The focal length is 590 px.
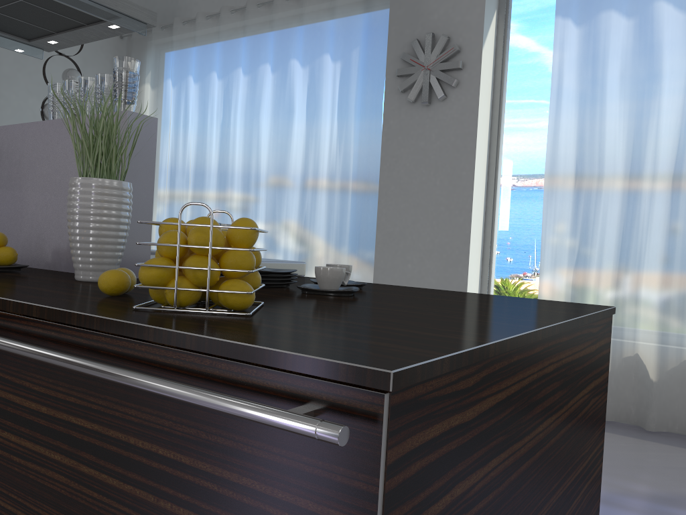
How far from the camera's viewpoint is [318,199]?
16.1 ft

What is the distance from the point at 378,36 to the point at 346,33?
1.04 ft

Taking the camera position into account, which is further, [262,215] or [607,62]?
[262,215]

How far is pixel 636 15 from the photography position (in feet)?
11.7

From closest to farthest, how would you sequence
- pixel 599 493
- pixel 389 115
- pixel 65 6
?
pixel 599 493 → pixel 65 6 → pixel 389 115

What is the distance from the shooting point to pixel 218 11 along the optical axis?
223 inches

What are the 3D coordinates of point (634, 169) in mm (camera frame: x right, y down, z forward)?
(1750, -528, 3563)

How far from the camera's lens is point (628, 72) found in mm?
3574

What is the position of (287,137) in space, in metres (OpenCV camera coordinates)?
(-0.47, -1.03, 5.09)

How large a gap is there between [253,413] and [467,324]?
0.50 meters

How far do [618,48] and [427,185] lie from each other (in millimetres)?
1458

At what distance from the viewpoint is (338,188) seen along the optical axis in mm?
4749

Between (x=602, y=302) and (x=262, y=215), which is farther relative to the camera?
(x=262, y=215)

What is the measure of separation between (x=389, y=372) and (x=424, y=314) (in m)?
0.55

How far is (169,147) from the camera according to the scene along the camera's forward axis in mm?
5855

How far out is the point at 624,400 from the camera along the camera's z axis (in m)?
3.60

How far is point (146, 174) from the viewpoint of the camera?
1.63m

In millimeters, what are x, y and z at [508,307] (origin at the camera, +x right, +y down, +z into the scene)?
(390, 118, 1404)

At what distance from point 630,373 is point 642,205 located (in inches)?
39.9

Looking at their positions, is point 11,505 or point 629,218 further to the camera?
point 629,218

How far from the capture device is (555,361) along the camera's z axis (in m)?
1.14

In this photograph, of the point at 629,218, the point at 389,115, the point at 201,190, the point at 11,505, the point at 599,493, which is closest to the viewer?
the point at 11,505

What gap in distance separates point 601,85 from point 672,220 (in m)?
0.95
